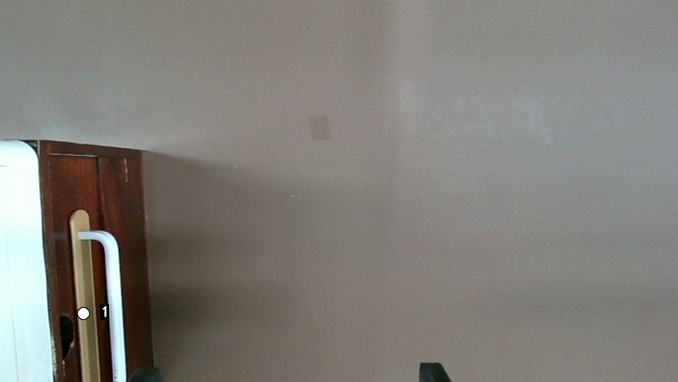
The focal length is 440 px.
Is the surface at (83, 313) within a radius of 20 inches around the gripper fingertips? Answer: yes
